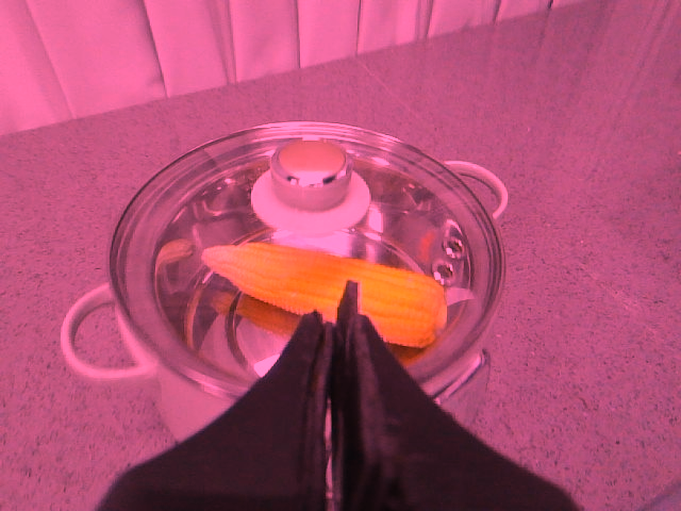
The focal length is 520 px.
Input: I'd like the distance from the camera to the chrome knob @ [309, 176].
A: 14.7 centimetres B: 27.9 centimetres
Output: B
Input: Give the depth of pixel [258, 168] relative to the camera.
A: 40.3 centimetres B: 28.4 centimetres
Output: A
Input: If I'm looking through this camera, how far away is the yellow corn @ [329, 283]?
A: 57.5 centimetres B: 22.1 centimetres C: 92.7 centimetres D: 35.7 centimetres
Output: D
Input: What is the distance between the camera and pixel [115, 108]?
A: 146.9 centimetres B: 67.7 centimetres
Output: B
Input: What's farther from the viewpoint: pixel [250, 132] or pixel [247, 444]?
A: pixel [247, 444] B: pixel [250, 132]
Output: B
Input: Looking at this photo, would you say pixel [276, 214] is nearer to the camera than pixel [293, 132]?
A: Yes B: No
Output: A
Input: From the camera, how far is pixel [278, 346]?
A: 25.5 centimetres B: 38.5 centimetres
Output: B
